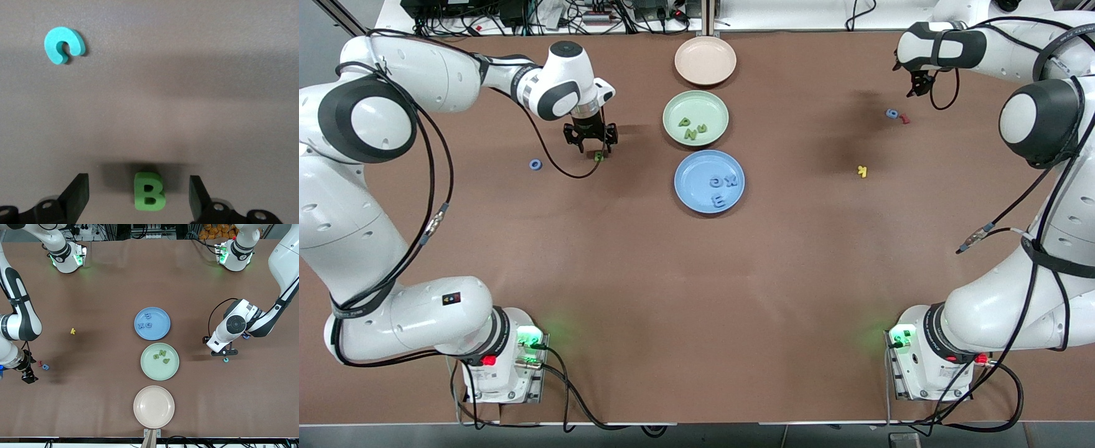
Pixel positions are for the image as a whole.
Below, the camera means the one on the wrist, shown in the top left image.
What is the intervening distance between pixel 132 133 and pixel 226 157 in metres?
0.072

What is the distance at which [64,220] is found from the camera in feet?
0.313

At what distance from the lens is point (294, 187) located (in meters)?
0.153

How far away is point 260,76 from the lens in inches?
5.27

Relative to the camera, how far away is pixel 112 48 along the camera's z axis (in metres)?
0.137

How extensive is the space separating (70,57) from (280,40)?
13.9 cm

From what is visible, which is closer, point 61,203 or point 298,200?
point 61,203

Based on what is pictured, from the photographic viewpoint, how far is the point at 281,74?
132 mm

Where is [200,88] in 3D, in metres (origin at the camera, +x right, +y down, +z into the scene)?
(0.036, -0.016, 0.139)

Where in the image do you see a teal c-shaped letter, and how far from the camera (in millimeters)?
(62, 45), 138 millimeters

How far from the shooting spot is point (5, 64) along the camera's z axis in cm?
14.7

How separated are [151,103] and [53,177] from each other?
10.4 cm

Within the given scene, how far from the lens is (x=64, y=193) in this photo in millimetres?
129

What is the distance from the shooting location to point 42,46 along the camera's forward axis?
141 millimetres

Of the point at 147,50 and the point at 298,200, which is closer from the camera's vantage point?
the point at 147,50

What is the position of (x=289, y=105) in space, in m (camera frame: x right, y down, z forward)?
(0.096, -0.005, 0.137)

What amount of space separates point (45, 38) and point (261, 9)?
0.457ft
